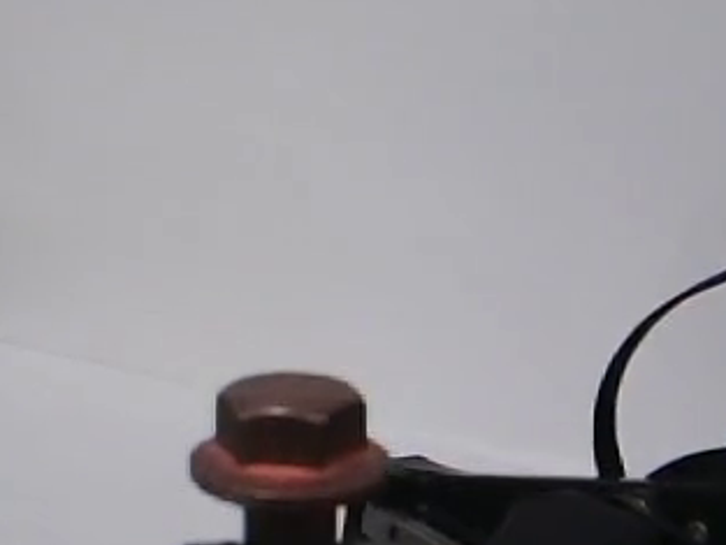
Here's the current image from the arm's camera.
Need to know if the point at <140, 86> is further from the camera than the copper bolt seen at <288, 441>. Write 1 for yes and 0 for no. 1
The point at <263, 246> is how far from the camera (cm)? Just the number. 77.3
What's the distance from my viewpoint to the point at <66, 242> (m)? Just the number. 0.805
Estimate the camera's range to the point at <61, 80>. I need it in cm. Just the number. 78.3
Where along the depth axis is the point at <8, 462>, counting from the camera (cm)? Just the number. 60.8
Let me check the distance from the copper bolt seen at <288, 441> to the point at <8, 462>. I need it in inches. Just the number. 21.3
